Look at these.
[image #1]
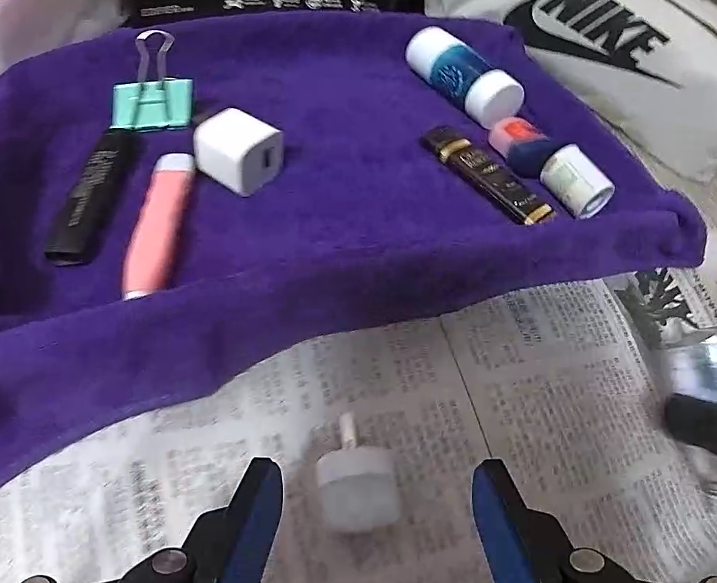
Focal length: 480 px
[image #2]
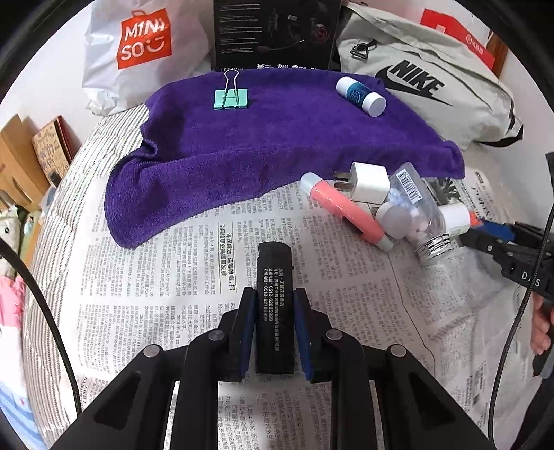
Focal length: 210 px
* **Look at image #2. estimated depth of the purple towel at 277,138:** 19.4cm.
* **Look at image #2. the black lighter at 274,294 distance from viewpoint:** 11.5cm.
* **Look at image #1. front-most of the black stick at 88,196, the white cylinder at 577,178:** The black stick.
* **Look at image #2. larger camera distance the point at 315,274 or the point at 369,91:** The point at 369,91.
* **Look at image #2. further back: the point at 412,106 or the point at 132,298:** The point at 412,106.
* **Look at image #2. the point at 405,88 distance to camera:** 24.1cm.
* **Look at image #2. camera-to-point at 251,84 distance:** 24.4cm.
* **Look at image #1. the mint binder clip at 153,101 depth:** 21.7cm.
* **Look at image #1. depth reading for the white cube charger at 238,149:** 18.4cm.
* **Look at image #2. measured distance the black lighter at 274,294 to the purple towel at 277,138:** 15.2cm.
